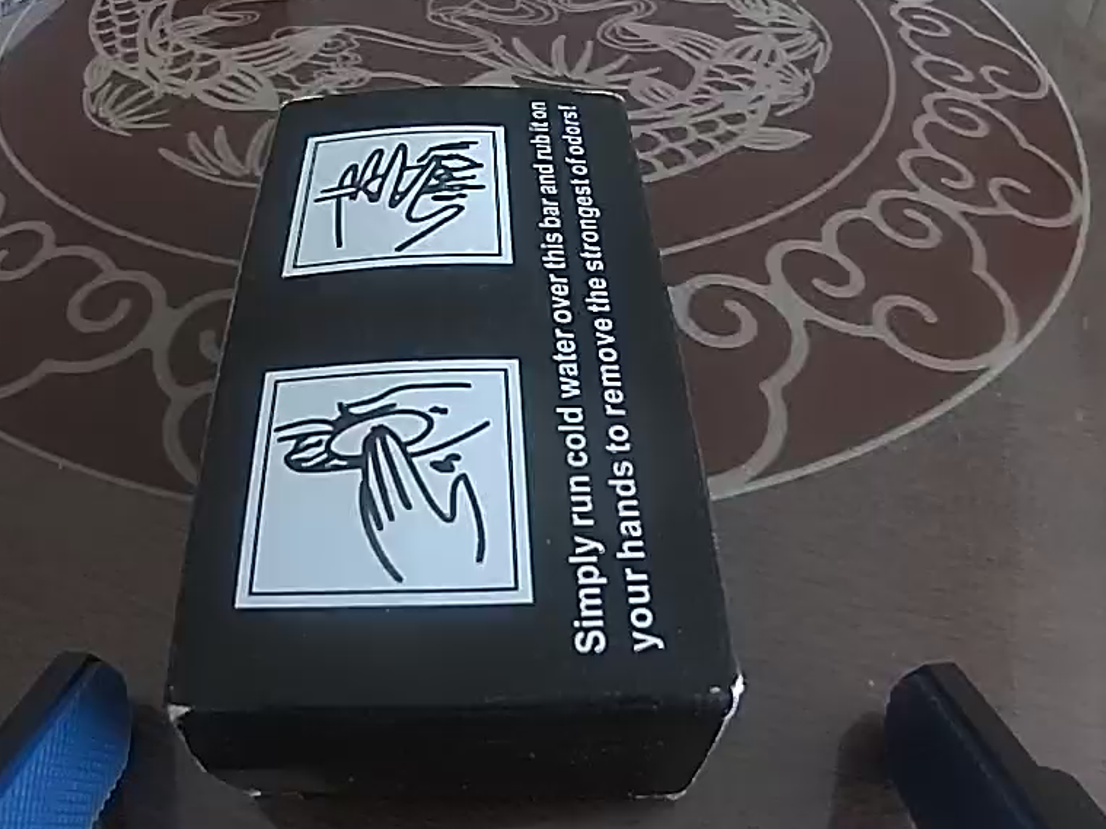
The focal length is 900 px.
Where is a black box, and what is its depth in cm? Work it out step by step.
Pixel: (453, 430)
Edge pixels: (207, 442), (694, 442)
Size in pixels = 694 − 207 = 487 px
True size ≈ 5.6 cm
Distance from the camera = focal length × true size ÷ size in pixels = 900 × 5.6 ÷ 487 = 10.3 cm
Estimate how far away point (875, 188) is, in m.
0.18
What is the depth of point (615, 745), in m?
0.09
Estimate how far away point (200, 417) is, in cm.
14.4
